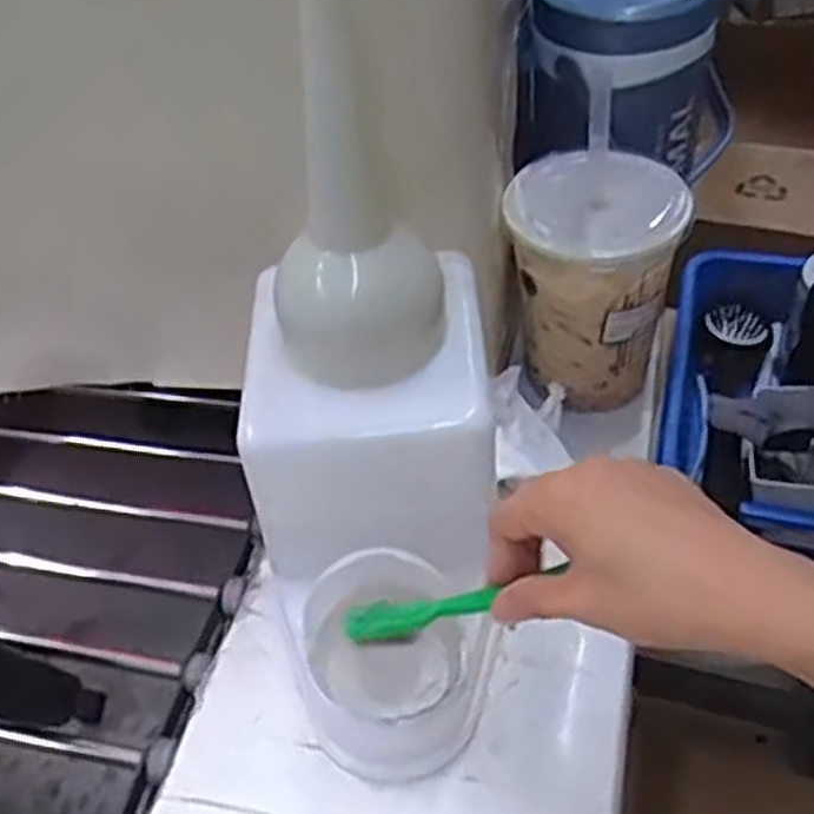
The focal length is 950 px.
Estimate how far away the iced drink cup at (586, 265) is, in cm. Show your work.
Opposite edges: (597, 149), (597, 410)
Actual span ≈ 17.6 cm
Span in the image = 410 - 149 = 261 px
Distance = focal length · actual span / span in the image = 950 · 17.6 / 261 = 64.1 cm
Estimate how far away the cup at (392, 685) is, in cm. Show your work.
Opposite edges: (388, 547), (388, 782)
Actual span ≈ 12.3 cm
Span in the image = 782 - 547 = 235 px
Distance = focal length · actual span / span in the image = 950 · 12.3 / 235 = 49.7 cm
